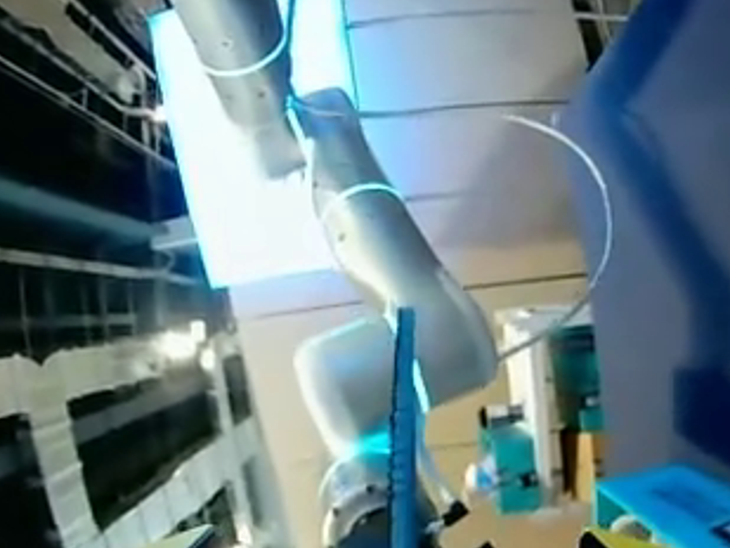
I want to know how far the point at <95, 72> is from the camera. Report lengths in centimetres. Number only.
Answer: 488
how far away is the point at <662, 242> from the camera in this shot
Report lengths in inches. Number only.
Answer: 24
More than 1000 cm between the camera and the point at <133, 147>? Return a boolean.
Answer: False
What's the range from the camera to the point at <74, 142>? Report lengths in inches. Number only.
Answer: 182
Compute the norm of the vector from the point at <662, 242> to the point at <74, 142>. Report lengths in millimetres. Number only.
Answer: 5551
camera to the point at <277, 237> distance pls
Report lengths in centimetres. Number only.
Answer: 175
